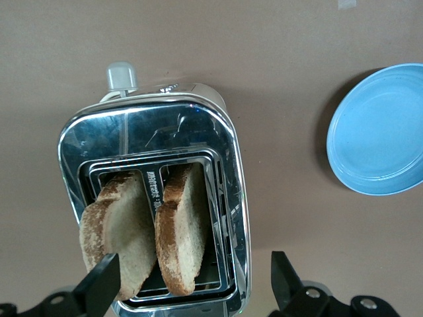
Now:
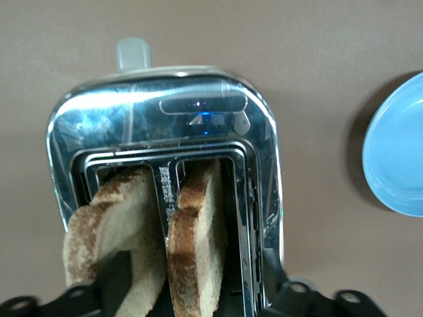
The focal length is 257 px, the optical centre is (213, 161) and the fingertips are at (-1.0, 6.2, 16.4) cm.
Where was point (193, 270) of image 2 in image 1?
[174, 247]
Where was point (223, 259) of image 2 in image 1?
[205, 237]
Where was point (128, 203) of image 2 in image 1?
[124, 199]
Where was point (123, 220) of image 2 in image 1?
[122, 212]
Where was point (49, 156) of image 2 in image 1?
[60, 167]
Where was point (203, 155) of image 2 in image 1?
[179, 161]
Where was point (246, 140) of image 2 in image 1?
[212, 149]
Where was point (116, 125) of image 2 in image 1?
[111, 141]
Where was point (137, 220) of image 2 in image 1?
[132, 211]
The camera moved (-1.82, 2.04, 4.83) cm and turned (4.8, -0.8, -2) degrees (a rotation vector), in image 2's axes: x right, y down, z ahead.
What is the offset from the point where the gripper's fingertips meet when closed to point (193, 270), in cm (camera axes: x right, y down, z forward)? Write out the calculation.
Same point in image 1: (174, 247)
Lens distortion: small
With the camera's turn undone = (174, 247) rotated by (-4.8, 0.8, 2) degrees = (173, 270)
Parallax in x = 173 - 193 = -20 px
Pixels from centre = 173 - 213 = -40 px
Depth = (focal length * move right - pixels from centre * move ahead) / parallax = (257 * (-1.82) - (-40) * 4.83) / (-20) = (-467.74 - (-193.2)) / (-20) = -274.54 / (-20) = 13.7 cm
Right of the camera = (x - centre x) * depth / focal length = (193 - 213) * 13.7 / 257 = -1.1 cm
Down from the camera = (y - centre y) * depth / focal length = (270 - 161) * 13.7 / 257 = 5.8 cm
Offset = (right, down, depth) - fingertips = (-1.1, 5.8, 13.7) - (-1.0, 6.2, 16.4) = (-0.1, -0.4, -2.7) cm
If I closed now, would that point be between the fingertips? maybe
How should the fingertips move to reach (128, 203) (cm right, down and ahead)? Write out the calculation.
Same point in image 1: (124, 199)
Lens distortion: small
With the camera's turn undone = (124, 199) rotated by (-4.8, 0.8, 2) degrees = (125, 218)
Parallax in y = 218 - 203 = 15 px
Pixels from centre = 218 - 161 = 57 px
Depth = (focal length * move down - pixels from centre * move ahead) / parallax = (257 * 2.04 - 57 * 4.83) / 15 = (524.28 - 275.31) / 15 = 248.97 / 15 = 16.6 cm
Right of the camera = (x - centre x) * depth / focal length = (128 - 213) * 16.6 / 257 = -5.5 cm
Down from the camera = (y - centre y) * depth / focal length = (203 - 161) * 16.6 / 257 = 2.7 cm
Offset = (right, down, depth) - fingertips = (-5.5, 2.7, 16.6) - (-1.0, 6.2, 16.4) = (-4.5, -3.5, 0.2) cm
If I closed now, would that point be between the fingertips? no
